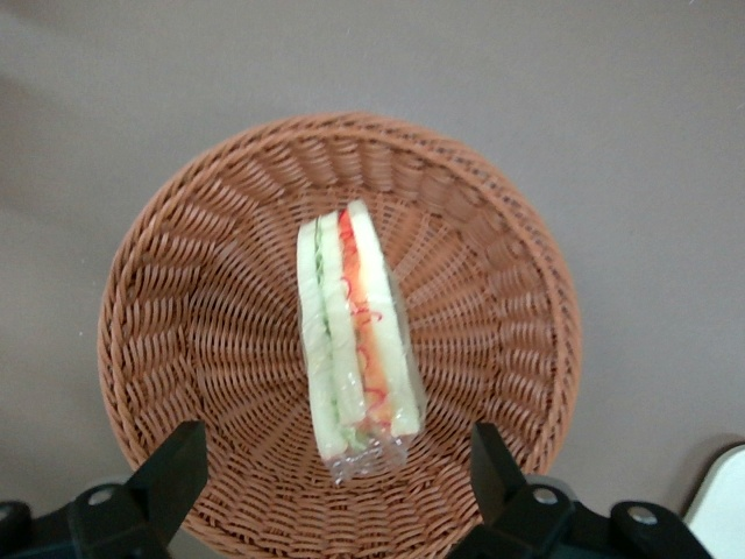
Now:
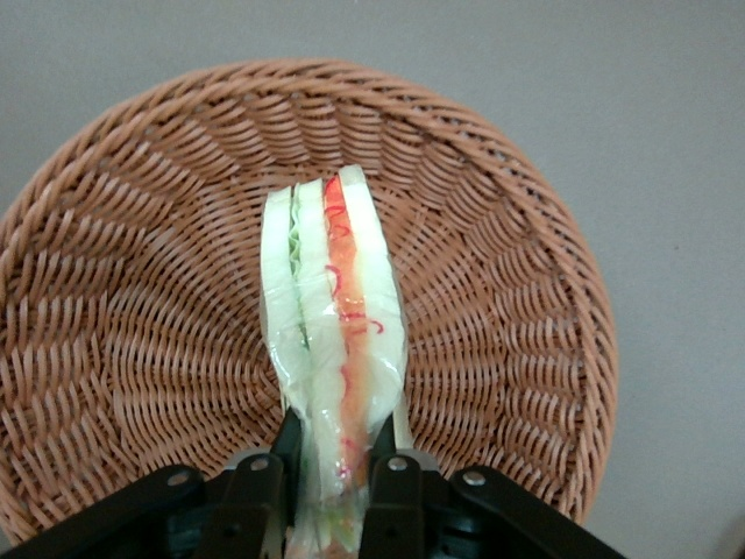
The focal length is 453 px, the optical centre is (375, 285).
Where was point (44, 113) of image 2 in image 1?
[131, 158]
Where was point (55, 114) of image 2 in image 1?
[139, 158]
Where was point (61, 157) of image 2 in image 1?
[161, 195]
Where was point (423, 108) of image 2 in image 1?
[423, 143]
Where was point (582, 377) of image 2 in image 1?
[554, 336]
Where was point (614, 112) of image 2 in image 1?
[575, 127]
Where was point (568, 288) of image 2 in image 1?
[539, 269]
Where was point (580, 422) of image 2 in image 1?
[554, 370]
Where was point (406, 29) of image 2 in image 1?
[406, 73]
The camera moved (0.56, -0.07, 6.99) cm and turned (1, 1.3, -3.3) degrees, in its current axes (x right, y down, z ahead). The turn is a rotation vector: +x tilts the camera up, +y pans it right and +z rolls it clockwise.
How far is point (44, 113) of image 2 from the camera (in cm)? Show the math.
Same point in image 1: (131, 158)
Lens distortion: small
Corrected for the turn = (131, 158) rotated by (-1, -1.3, 3.3) degrees = (126, 151)
Shift in x = 126 - 44 = 82 px
Pixels from centre = 126 - 375 = -249 px
Depth = (focal length * move right - pixels from centre * move ahead) / shift = (453 * 0.56 - (-249) * 6.99) / 82 = (253.68 - (-1740.51)) / 82 = 1994.19 / 82 = 24.3 cm
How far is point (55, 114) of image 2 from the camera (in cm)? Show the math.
Same point in image 1: (139, 158)
Lens distortion: small
Corrected for the turn = (139, 158) rotated by (-1, -1.3, 3.3) degrees = (135, 151)
Shift in x = 135 - 55 = 80 px
Pixels from centre = 135 - 375 = -240 px
Depth = (focal length * move right - pixels from centre * move ahead) / shift = (453 * 0.56 - (-240) * 6.99) / 80 = (253.68 - (-1677.6)) / 80 = 1931.28 / 80 = 24.1 cm
